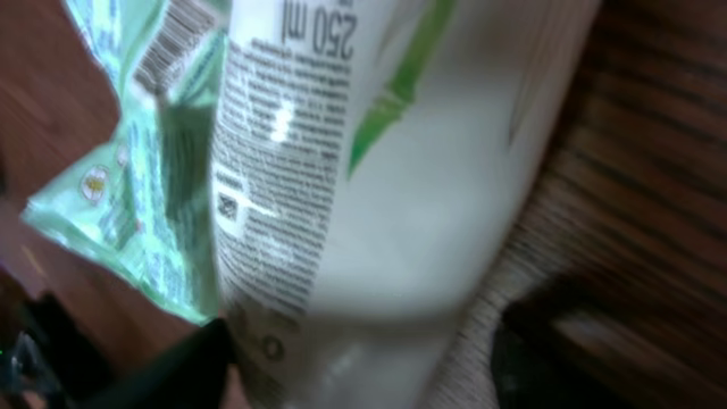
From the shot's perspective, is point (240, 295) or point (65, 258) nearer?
point (240, 295)

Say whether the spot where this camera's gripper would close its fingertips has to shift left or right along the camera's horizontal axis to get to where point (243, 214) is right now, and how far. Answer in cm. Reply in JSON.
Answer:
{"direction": "left", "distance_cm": 2.0}

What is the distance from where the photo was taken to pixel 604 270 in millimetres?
78

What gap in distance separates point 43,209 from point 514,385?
165mm

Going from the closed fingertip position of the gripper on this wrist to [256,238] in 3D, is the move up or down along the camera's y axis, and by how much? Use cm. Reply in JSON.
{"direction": "up", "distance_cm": 2.9}

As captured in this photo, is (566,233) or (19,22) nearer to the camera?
(566,233)

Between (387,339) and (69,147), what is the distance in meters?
0.23

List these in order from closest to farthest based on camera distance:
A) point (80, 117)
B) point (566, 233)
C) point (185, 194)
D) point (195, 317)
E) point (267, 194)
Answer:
1. point (267, 194)
2. point (566, 233)
3. point (185, 194)
4. point (195, 317)
5. point (80, 117)

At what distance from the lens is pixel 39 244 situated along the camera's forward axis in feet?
1.02

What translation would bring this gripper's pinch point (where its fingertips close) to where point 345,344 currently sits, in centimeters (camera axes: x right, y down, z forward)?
(-0.2, -0.8, -2.6)

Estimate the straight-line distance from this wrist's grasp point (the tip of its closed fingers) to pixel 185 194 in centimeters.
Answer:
6.6

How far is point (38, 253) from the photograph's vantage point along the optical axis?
320 millimetres

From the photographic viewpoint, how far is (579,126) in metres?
0.07

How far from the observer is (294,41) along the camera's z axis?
0.05 metres

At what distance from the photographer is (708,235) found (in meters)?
0.07

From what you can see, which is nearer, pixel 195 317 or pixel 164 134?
pixel 164 134

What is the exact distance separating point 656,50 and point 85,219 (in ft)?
0.56

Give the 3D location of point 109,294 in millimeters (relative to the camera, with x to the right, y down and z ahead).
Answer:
(-172, 63, 250)

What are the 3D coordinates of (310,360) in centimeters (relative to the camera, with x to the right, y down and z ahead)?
(-1.0, 3.1, 7.2)

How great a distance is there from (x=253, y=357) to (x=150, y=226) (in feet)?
0.20

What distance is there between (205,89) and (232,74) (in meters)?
0.04

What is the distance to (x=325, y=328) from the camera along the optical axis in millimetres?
68

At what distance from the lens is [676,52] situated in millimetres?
62

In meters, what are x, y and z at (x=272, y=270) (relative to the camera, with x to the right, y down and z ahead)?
(-0.016, 0.012, 0.066)

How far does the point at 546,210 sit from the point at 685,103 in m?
0.03

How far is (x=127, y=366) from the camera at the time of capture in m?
0.28

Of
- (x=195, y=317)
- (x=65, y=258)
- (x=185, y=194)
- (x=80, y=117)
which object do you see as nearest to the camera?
(x=185, y=194)
